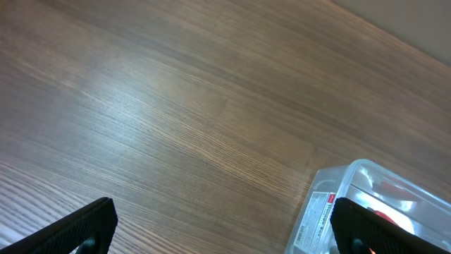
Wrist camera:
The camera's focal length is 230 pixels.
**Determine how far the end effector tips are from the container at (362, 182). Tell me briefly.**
Around 0.355 m to the container at (362, 182).

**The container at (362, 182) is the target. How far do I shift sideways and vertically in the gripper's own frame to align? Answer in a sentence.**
Shift 0.222 m to the right and 0.168 m down.

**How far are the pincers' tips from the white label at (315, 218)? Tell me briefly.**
0.247 m from the fingertips.

